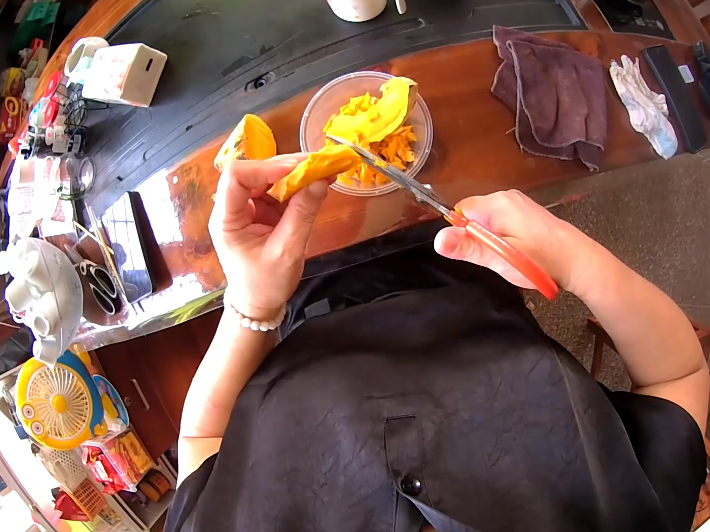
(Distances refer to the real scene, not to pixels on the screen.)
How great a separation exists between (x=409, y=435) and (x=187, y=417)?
241mm

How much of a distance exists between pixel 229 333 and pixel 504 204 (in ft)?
0.789

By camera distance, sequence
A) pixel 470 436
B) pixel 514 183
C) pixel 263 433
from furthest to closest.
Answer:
pixel 514 183, pixel 263 433, pixel 470 436

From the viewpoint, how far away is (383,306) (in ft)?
0.940

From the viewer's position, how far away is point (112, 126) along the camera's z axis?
0.375 meters

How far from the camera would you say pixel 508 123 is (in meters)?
0.278

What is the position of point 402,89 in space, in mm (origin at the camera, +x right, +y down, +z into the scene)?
(39, -143, 221)

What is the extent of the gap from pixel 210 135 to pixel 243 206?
0.224m

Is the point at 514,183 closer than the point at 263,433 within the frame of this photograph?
No

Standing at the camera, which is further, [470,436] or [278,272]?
[278,272]

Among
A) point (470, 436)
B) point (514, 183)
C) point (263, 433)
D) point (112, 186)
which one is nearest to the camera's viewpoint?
point (470, 436)

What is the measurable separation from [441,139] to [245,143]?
19.8 cm

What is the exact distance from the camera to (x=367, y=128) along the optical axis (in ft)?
0.840

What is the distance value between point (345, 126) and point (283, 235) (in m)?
0.127

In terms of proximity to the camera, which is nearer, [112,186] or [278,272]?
[278,272]

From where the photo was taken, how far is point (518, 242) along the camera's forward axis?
189 millimetres

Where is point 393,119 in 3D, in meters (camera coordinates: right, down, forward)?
(0.033, -0.124, 0.241)

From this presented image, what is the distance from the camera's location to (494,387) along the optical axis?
182 mm

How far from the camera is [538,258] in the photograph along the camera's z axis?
0.605 ft

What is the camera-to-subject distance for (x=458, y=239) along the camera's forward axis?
197mm

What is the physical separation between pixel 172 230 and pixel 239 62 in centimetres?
41.2

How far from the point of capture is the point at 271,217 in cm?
23.8

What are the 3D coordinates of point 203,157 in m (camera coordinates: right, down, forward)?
(-0.190, -0.139, 0.343)
